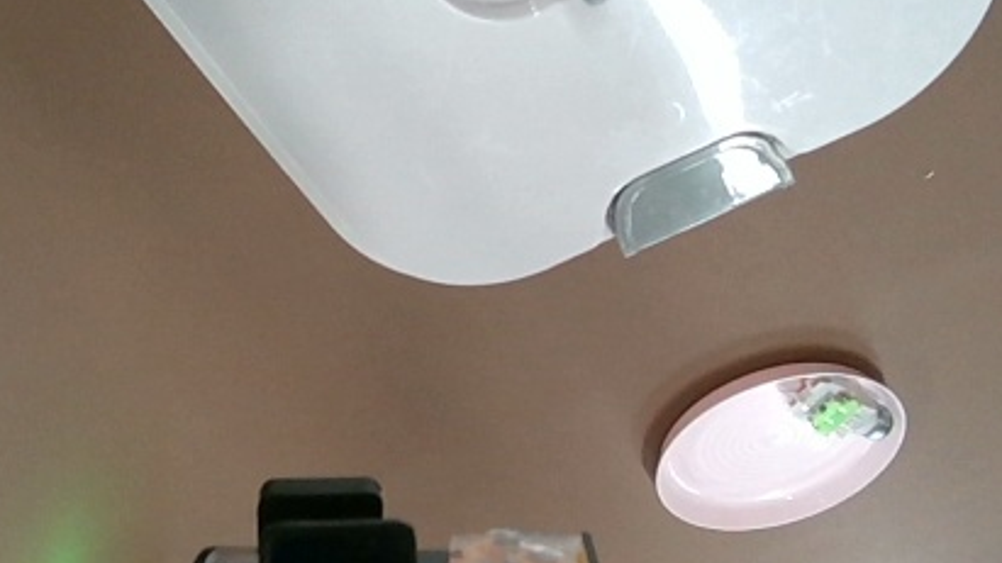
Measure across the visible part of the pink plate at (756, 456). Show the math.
Actual span ≈ 18.1 cm
Opposite edges: (657, 480), (903, 410)
Span in the image = √((903 - 657)² + (480 - 410)²) = 256 px
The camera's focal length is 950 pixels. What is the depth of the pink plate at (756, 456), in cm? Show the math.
Distance from the camera = focal length · actual span / span in the image = 950 · 18.1 / 256 = 67.2 cm
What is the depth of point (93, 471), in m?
0.643
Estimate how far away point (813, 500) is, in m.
0.741
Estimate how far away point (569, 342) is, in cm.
60.4
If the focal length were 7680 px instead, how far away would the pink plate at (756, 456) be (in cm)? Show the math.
Distance from the camera = focal length · actual span / span in the image = 7680 · 18.1 / 256 = 543.0 cm
